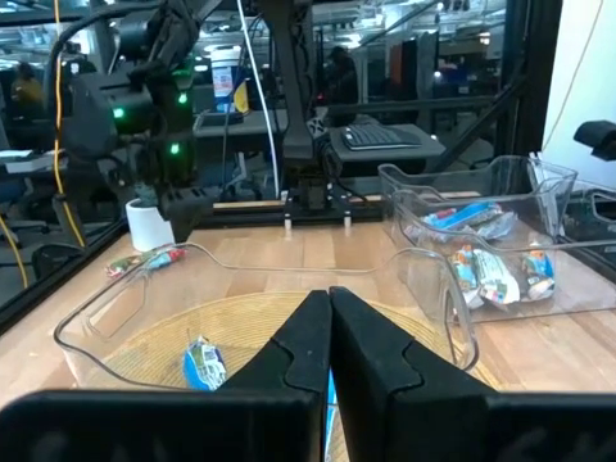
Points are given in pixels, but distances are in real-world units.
From point (190, 329), how far is point (383, 223)? approximately 42.7 cm
From point (295, 172), how far is point (339, 239)? approximately 15.1 cm
From point (182, 317), how far is point (324, 268)? approximately 21.0 cm
Quick one: point (324, 268) or point (295, 172), which is farther out from the camera? point (295, 172)
Is point (354, 439) nearer than 10 cm to the camera or not? yes
Between point (339, 239) and point (182, 317), what's closest to the camera? point (182, 317)
Compute the depth of point (383, 223) in camera coordinates. approximately 76.2 cm
